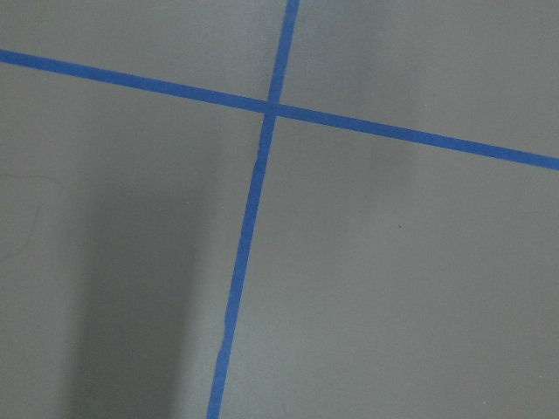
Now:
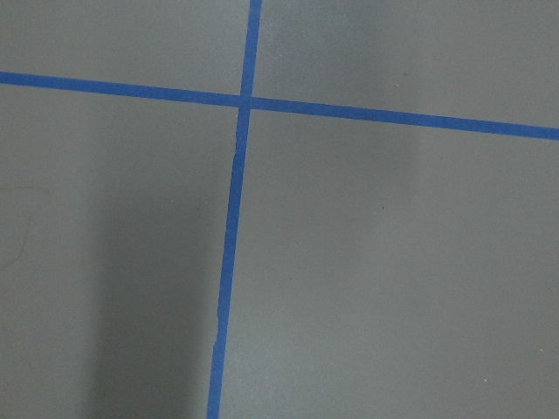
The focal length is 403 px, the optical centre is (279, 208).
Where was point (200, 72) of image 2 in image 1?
[228, 73]
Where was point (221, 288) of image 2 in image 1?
[231, 295]
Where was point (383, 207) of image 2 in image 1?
[400, 226]
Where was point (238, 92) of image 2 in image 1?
[265, 98]
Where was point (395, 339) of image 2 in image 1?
[399, 358]
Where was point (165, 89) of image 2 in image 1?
[190, 87]
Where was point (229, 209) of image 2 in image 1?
[245, 215]
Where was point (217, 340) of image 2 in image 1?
[222, 346]
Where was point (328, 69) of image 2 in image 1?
[358, 83]
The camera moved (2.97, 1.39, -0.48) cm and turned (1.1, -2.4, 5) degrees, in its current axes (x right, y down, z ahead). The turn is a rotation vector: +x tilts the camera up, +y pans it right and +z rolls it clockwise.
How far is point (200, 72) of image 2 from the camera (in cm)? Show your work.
In image 1: (228, 73)
Lens distortion: small
Corrected for the turn = (228, 73) rotated by (-1.1, 2.4, -5) degrees = (234, 86)
Shift in x = 234 - 200 = 34 px
Pixels from centre = 234 - 279 = -45 px
Depth = (focal length · move right - pixels from centre · move ahead) / shift = (403 · 2.97 - (-45) · (-0.48)) / 34 = (1196.91 - 21.6) / 34 = 1175.31 / 34 = 34.6 cm
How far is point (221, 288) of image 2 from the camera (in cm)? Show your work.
In image 1: (231, 295)
Lens distortion: small
Corrected for the turn = (231, 295) rotated by (-1.1, 2.4, -5) degrees = (256, 306)
Shift in x = 256 - 221 = 35 px
Pixels from centre = 256 - 279 = -23 px
Depth = (focal length · move right - pixels from centre · move ahead) / shift = (403 · 2.97 - (-23) · (-0.48)) / 35 = (1196.91 - 11.04) / 35 = 1185.87 / 35 = 33.9 cm
